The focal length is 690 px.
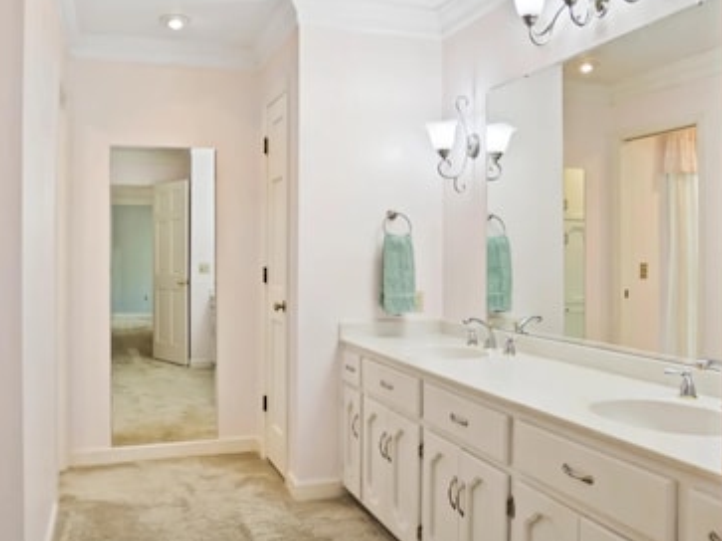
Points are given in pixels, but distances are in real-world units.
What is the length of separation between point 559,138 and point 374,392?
1.31 m

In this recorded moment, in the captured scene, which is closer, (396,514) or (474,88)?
(396,514)

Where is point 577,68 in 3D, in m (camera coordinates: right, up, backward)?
(0.81, 0.75, -2.62)

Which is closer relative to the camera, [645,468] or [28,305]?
[645,468]

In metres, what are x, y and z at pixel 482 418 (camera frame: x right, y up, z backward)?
(0.37, -0.46, -2.15)

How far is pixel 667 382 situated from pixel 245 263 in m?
2.72

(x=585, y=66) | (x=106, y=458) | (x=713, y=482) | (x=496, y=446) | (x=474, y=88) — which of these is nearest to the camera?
(x=713, y=482)

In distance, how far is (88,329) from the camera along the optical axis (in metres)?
3.96

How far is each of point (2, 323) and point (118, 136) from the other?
7.23ft

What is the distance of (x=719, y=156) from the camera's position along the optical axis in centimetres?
204

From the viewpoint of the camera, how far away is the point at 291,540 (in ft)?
9.65

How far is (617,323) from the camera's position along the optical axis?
242 centimetres

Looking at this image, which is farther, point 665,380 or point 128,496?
point 128,496

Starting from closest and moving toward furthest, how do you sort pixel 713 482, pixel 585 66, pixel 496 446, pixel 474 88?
pixel 713 482, pixel 496 446, pixel 585 66, pixel 474 88

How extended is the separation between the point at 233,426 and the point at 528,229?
7.59 feet

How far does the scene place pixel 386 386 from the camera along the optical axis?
2.91m

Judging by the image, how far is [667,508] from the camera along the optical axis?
1.44 meters

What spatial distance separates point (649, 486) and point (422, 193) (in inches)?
90.8

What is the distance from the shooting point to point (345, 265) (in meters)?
3.49

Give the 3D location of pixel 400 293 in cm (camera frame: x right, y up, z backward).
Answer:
(20, -11, -345)

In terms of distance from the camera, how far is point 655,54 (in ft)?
7.44

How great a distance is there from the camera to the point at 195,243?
4383mm

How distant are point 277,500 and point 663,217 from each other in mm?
2247
